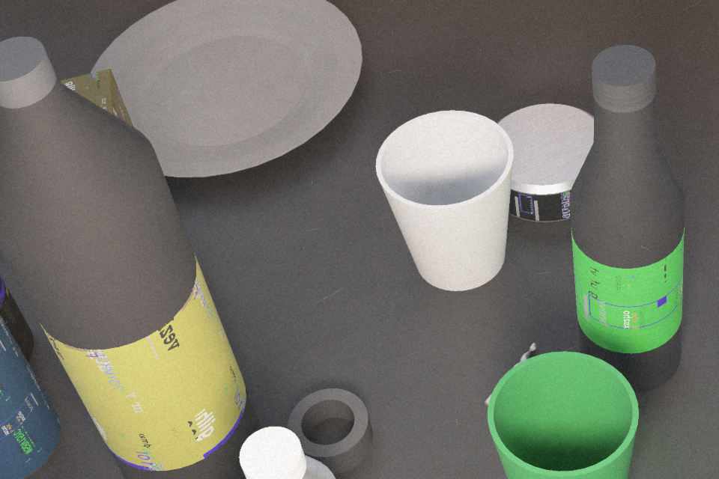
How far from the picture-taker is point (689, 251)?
0.861m

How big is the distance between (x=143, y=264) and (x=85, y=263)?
3.1 cm

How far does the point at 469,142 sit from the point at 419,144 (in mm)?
32

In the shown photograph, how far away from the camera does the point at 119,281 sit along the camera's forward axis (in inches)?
25.57

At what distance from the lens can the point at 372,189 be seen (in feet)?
3.092

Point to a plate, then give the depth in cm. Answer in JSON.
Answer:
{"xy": [234, 79], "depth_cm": 103.9}

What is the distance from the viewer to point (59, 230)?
621 mm

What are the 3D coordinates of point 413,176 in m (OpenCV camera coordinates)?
(0.035, -0.041, 0.868)

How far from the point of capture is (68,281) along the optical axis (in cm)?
64.2

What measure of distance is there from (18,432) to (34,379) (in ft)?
0.108

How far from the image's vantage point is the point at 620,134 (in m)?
0.660

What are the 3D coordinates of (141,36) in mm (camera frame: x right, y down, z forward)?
(-174, -162, 1076)

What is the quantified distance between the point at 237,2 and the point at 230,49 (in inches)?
1.84

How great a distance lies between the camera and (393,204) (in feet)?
2.685

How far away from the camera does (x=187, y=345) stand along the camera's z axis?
2.319ft

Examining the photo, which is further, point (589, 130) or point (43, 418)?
point (589, 130)

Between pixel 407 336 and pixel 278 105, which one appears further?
pixel 278 105

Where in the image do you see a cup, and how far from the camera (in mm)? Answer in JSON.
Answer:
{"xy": [447, 176], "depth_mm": 878}

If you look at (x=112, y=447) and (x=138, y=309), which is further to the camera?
(x=112, y=447)
